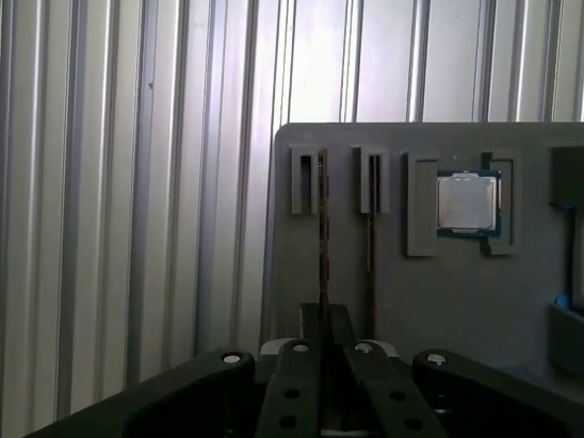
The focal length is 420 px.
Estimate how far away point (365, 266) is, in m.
0.24
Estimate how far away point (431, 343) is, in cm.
24.3
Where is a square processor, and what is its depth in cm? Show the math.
Position in the image: (468, 195)
Edges: (468, 172), (468, 237)
Size in the image = 237 - 172 = 65 px
Real size: about 3.6 cm
Depth = focal length * real size / size in the image = 420 * 3.6 / 65 = 23.3 cm
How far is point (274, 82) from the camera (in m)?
0.24
